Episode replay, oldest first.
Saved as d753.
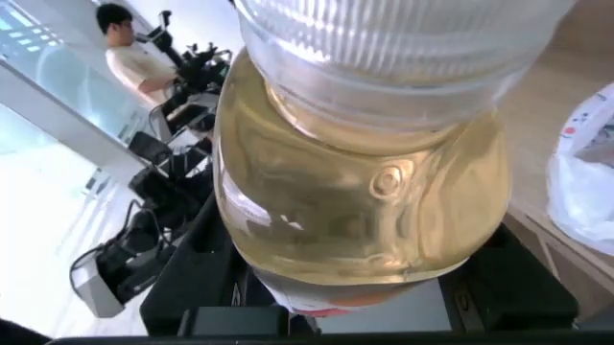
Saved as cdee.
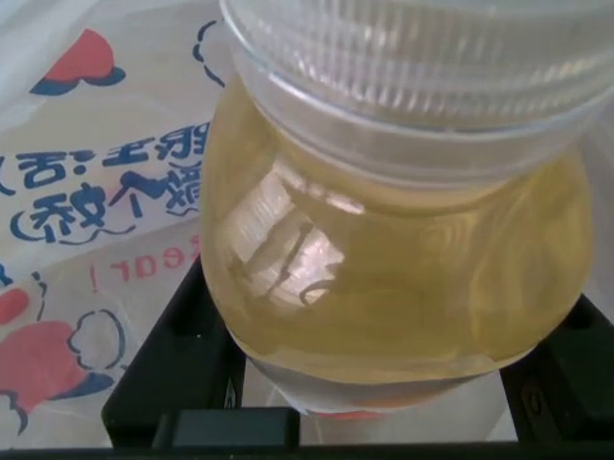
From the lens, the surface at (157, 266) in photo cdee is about 8.1 inches away.
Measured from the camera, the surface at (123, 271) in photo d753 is 23.3 inches away.
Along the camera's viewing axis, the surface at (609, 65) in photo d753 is 21.5 inches out.
